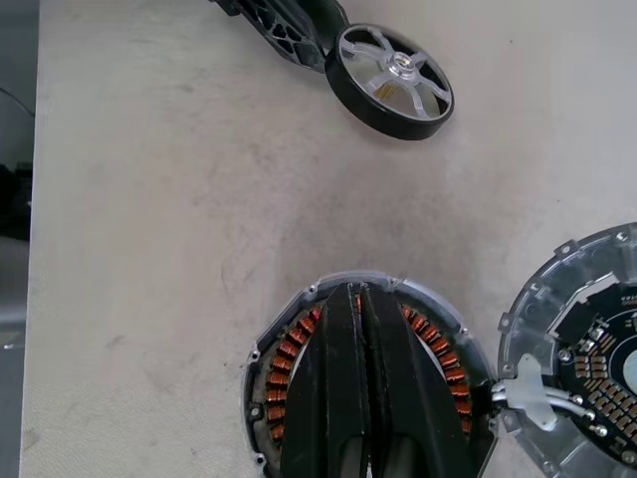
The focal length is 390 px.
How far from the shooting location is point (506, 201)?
0.221m

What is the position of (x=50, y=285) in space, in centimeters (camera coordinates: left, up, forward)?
(11.8, -2.2, 17.4)

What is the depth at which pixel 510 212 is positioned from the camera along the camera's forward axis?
0.711 feet

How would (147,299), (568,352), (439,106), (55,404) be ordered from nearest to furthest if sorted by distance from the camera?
(568,352), (55,404), (147,299), (439,106)

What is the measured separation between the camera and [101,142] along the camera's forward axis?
0.218 metres

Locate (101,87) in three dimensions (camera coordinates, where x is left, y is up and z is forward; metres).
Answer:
(0.132, 0.093, 0.241)

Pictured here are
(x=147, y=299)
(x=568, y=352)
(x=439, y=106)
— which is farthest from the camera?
(x=439, y=106)

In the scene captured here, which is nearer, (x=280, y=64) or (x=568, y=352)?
(x=568, y=352)

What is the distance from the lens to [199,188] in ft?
0.680

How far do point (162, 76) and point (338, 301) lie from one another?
225 mm

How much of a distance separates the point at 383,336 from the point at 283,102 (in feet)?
0.665

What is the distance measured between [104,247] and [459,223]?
18.1 centimetres

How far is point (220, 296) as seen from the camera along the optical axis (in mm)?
178

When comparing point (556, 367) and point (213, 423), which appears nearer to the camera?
point (556, 367)

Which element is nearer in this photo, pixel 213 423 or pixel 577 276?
pixel 577 276

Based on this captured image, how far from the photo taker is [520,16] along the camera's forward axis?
13.03 inches

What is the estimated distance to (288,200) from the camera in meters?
0.208

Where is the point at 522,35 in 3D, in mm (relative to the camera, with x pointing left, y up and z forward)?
(-171, 164, 316)

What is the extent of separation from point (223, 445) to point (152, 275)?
0.081m

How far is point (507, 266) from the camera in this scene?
19.9 cm

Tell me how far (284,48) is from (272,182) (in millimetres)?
105

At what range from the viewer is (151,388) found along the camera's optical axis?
0.509 feet

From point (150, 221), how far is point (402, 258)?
12.7 centimetres
